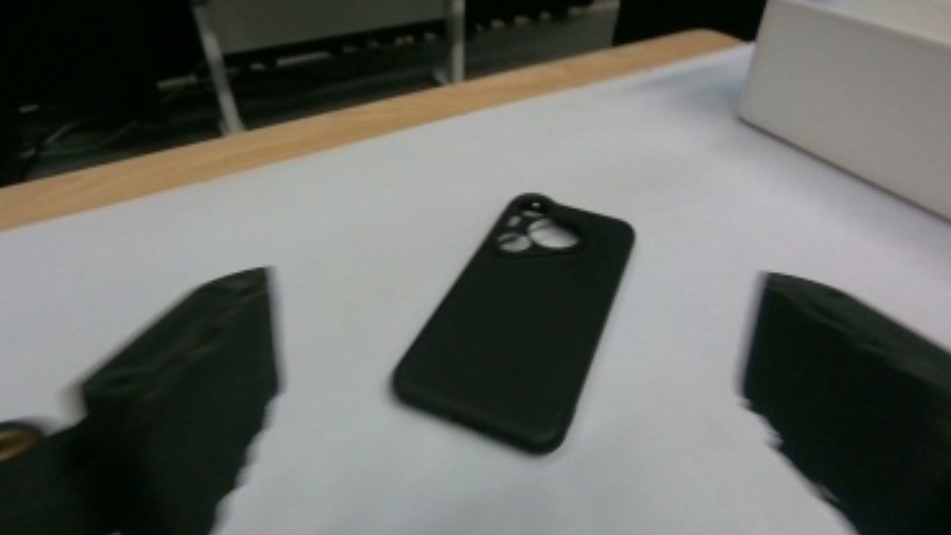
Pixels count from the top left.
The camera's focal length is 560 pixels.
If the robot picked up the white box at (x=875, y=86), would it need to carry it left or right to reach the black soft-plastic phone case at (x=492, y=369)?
Left
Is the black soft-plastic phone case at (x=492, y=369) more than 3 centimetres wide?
Yes
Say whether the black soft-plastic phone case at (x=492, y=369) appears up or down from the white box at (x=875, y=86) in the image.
Down
